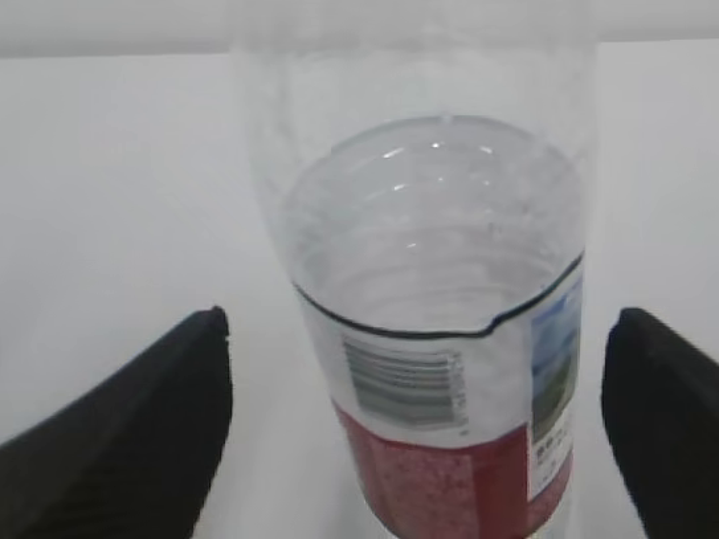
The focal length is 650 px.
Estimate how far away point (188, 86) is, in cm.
42.4
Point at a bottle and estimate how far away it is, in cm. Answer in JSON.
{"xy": [413, 36], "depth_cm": 44.1}
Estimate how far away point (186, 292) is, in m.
0.28
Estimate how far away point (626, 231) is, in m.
0.28
